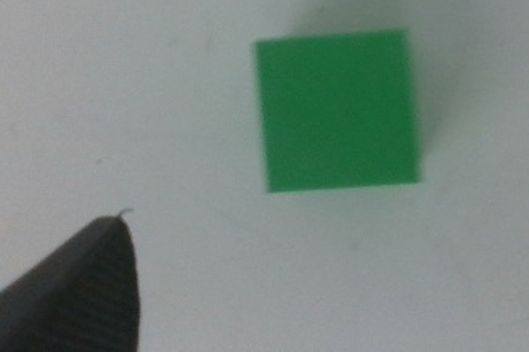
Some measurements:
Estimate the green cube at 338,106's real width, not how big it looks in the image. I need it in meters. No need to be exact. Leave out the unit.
0.05
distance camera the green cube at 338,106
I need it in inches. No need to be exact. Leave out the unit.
9
